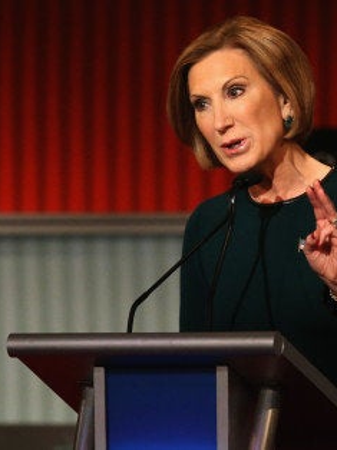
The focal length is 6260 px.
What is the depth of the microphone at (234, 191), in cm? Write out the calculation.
Edge pixels: (256, 173), (207, 321)
Real size across the view ≈ 21.5 cm
Apparent size = √((256 - 207)² + (321 - 173)²) = 156 px
Depth = focal length · real size / apparent size = 6260 · 21.5 / 156 = 862.8 cm
